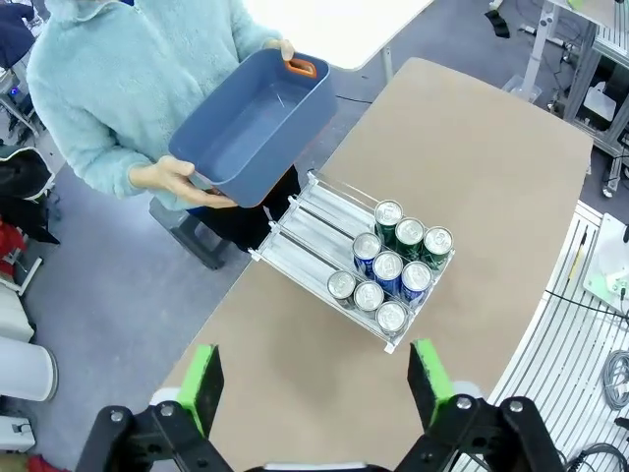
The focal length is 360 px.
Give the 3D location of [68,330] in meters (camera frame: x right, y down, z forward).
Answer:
(-1.657, 0.616, 1.905)

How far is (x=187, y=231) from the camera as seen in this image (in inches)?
60.80

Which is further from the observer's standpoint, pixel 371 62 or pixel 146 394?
pixel 371 62

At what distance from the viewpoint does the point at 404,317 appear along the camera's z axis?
0.568 m

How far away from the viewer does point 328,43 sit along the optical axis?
1058 millimetres

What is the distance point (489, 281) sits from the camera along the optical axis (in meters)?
0.673

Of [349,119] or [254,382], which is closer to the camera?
[254,382]

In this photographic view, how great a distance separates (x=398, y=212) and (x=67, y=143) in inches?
25.65

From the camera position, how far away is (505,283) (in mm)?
663

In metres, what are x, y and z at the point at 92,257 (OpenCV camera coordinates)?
(-1.522, 0.124, 2.084)

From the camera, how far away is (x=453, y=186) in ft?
2.517

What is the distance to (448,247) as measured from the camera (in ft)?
1.898

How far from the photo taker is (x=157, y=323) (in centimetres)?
179.9

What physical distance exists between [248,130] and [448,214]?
1.518 feet

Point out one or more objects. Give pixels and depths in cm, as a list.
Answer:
- cans (389,273): 58.5 cm
- dispenser (312,218): 81.0 cm

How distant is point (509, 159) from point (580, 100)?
1.274 meters

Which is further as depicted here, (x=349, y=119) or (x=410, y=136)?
(x=349, y=119)

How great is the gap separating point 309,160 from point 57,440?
97.88 inches
